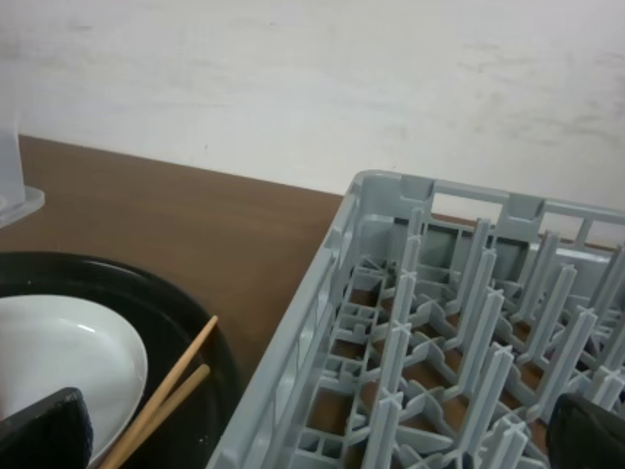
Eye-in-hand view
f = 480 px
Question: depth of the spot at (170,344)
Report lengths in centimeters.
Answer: 35.4 centimeters

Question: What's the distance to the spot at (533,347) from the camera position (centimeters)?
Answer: 35.4 centimeters

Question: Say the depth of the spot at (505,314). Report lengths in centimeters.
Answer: 40.6 centimeters

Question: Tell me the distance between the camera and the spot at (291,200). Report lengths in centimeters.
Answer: 61.7 centimeters

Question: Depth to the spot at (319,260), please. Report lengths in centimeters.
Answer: 28.9 centimeters

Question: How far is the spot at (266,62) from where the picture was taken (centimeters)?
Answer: 59.8 centimeters

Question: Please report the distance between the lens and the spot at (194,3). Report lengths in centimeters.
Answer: 59.1 centimeters

